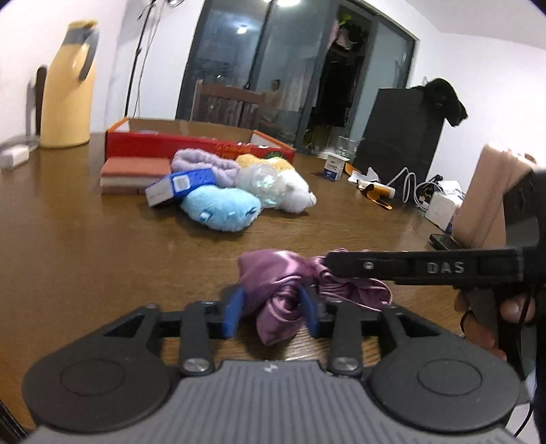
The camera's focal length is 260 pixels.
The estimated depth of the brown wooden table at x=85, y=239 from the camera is 19.8 centimetres.
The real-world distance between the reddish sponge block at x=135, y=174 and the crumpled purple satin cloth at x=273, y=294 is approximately 25.4 centimetres.
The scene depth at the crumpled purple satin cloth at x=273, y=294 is 14.4 centimetres.
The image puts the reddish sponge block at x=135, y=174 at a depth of 29.0 centimetres.
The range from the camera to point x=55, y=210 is 21.9 centimetres.
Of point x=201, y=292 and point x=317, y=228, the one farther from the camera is point x=317, y=228.
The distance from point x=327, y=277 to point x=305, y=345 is 5.0 centimetres.
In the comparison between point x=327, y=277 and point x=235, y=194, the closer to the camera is point x=327, y=277.
